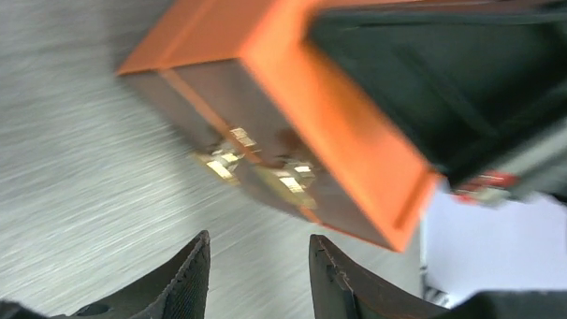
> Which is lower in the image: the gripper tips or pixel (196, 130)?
The gripper tips
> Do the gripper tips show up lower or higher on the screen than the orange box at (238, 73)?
Lower
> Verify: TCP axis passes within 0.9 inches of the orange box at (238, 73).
No
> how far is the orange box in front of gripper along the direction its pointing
2 inches
